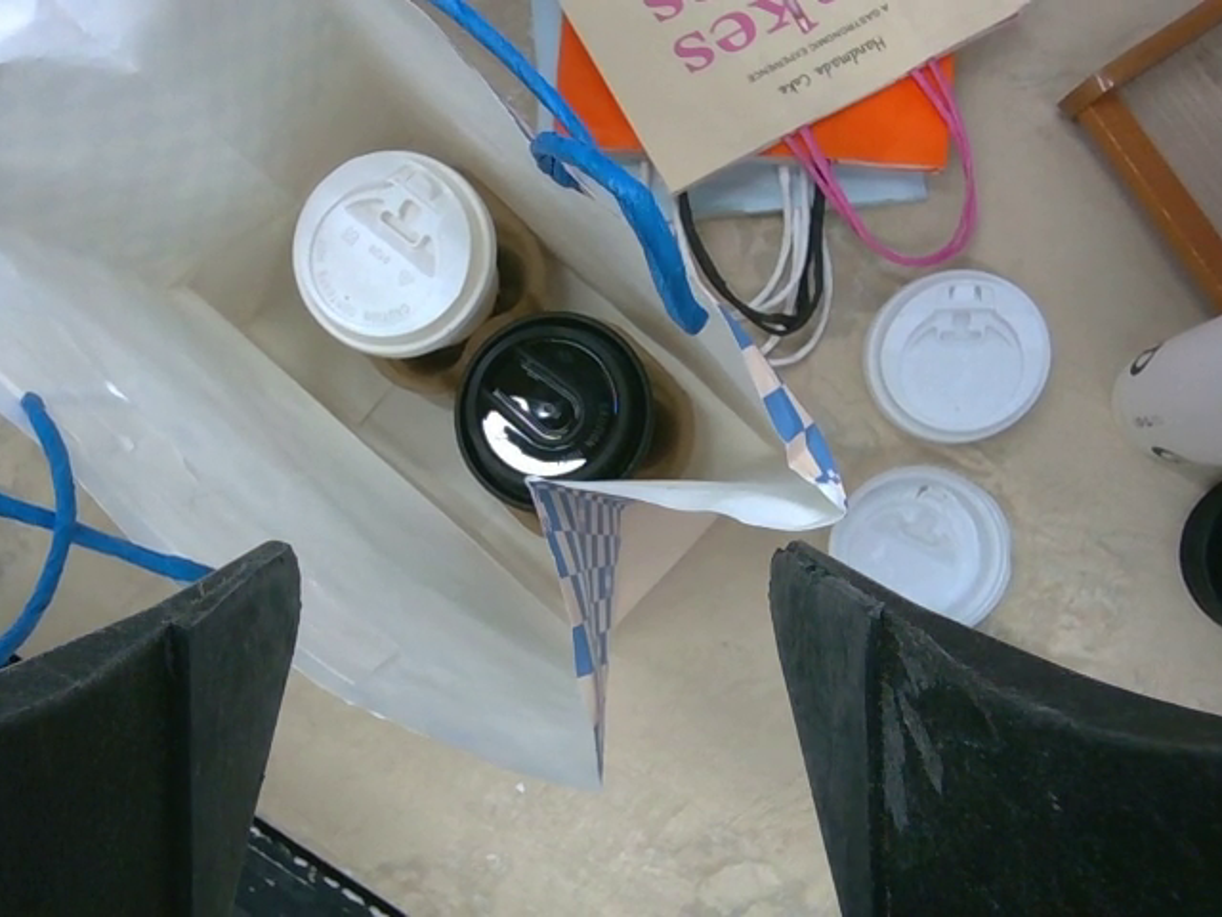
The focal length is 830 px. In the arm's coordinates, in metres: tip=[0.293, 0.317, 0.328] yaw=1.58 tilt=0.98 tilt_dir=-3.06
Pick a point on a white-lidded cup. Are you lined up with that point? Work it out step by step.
White-lidded cup: at (394, 247)
Spot straight below the gripper: (559, 551)
Offset right in the image ~ -0.081 m
Offset up in the image ~ 0.127 m
Image right, in the arm's axes = (cos(yaw), sin(yaw)) = (cos(1.58), sin(1.58)) = (-0.009, 1.000)
Image up, in the arm's axes = (-sin(yaw), cos(yaw)) = (-1.000, -0.009)
Move = offset right * image right + offset up * image up = -0.081 * (-0.009, 1.000) + 0.127 * (-1.000, -0.009) = (-0.126, -0.082) m
Target = tip + move = (0.293, 0.317) + (-0.126, -0.082) = (0.167, 0.235) m
Length of the move = sqrt((-0.126)**2 + (-0.082)**2) = 0.150 m
Lined up (within 0.02 m)? 0.150 >= 0.02, so no
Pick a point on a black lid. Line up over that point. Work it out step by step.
Black lid: at (552, 411)
Spot straight below the gripper: (559, 551)
Offset right in the image ~ -0.014 m
Offset up in the image ~ 0.057 m
Image right, in the arm's axes = (cos(yaw), sin(yaw)) = (cos(1.58), sin(1.58)) = (-0.009, 1.000)
Image up, in the arm's axes = (-sin(yaw), cos(yaw)) = (-1.000, -0.009)
Move = offset right * image right + offset up * image up = -0.014 * (-0.009, 1.000) + 0.057 * (-1.000, -0.009) = (-0.057, -0.015) m
Target = tip + move = (0.293, 0.317) + (-0.057, -0.015) = (0.236, 0.302) m
Length of the move = sqrt((-0.057)**2 + (-0.015)**2) = 0.059 m
Lined up before moving (within 0.02 m)? 0.059 >= 0.02, so no
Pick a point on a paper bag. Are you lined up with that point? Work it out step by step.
Paper bag: at (726, 71)
Spot straight below the gripper: (559, 551)
Offset right in the image ~ 0.070 m
Offset up in the image ~ 0.248 m
Image right, in the arm's axes = (cos(yaw), sin(yaw)) = (cos(1.58), sin(1.58)) = (-0.009, 1.000)
Image up, in the arm's axes = (-sin(yaw), cos(yaw)) = (-1.000, -0.009)
Move = offset right * image right + offset up * image up = 0.070 * (-0.009, 1.000) + 0.248 * (-1.000, -0.009) = (-0.249, 0.068) m
Target = tip + move = (0.293, 0.317) + (-0.249, 0.068) = (0.044, 0.385) m
Length of the move = sqrt((-0.249)**2 + 0.068**2) = 0.258 m
Lined up (within 0.02 m)? 0.258 >= 0.02, so no
